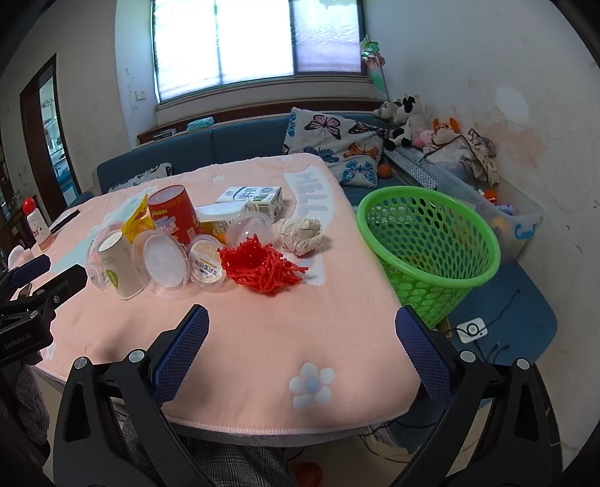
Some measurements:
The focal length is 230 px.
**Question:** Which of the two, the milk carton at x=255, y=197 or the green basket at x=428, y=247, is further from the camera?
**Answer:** The green basket

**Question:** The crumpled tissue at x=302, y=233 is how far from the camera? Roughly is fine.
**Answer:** 299mm

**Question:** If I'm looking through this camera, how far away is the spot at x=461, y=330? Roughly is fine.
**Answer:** 426mm

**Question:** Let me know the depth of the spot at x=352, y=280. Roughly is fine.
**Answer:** 282mm

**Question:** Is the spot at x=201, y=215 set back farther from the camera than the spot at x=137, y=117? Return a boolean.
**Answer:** False

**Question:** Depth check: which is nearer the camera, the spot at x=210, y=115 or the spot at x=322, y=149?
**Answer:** The spot at x=322, y=149

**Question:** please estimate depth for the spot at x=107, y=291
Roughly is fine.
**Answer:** 268mm

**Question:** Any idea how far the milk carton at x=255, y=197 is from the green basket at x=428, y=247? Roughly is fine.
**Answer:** 401mm

